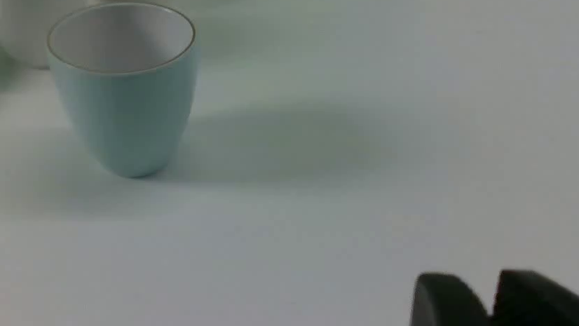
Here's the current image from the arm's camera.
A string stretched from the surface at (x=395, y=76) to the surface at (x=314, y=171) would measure 119 millimeters.
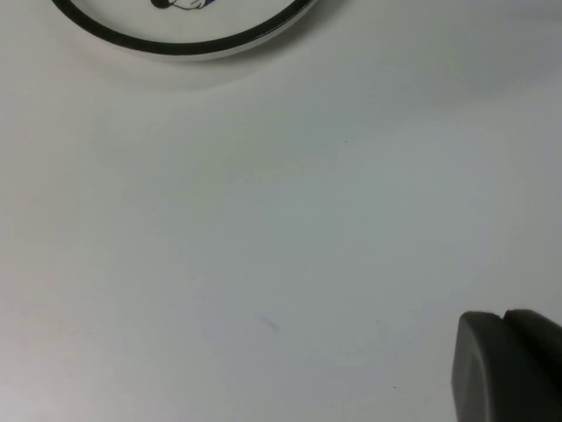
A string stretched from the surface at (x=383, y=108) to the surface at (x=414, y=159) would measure 35 millimeters.
